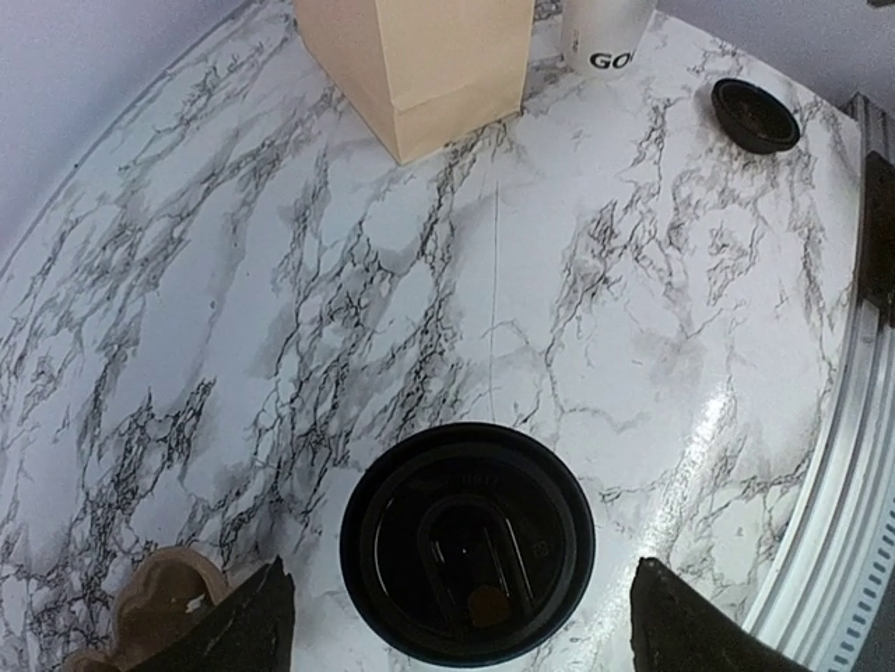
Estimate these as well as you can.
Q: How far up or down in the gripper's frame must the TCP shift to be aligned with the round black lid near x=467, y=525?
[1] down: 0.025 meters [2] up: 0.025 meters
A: [1]
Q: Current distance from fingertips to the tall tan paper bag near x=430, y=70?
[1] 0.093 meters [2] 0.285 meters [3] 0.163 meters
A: [2]
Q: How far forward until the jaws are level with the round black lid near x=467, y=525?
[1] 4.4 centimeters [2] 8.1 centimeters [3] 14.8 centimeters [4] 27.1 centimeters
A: [1]
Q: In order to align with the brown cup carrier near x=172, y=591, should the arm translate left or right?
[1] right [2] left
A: [2]
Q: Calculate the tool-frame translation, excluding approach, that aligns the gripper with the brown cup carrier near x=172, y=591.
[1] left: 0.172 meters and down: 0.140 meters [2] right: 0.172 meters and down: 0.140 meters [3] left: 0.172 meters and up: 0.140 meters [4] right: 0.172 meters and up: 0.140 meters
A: [1]
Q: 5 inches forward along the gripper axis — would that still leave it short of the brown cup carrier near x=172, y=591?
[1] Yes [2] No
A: [2]
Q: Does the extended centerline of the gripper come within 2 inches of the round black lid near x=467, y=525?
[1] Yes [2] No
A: [1]
